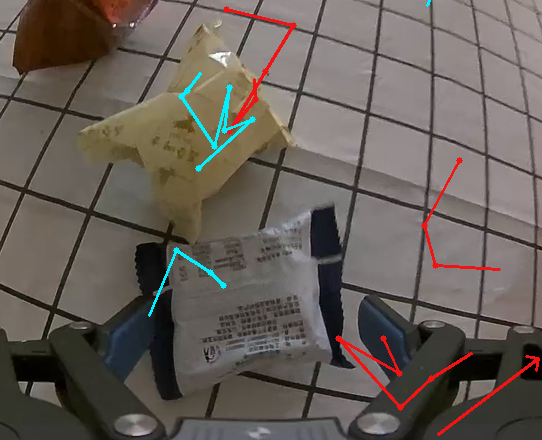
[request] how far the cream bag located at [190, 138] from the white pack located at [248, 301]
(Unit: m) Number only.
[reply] 0.062
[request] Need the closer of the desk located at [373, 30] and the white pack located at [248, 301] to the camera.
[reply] white pack
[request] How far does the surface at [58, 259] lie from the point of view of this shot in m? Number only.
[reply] 0.169
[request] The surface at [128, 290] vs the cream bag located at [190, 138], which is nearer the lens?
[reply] cream bag located at [190, 138]
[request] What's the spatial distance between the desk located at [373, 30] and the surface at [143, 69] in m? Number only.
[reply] 0.146
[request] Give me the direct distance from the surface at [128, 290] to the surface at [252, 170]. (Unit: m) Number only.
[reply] 0.080
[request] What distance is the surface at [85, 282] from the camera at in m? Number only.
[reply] 0.168
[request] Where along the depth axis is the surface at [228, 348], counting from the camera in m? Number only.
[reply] 0.144
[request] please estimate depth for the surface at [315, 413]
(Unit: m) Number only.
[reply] 0.163
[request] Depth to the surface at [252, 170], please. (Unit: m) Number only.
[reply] 0.196
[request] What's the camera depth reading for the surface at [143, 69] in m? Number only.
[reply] 0.209
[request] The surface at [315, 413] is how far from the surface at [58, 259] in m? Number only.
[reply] 0.132
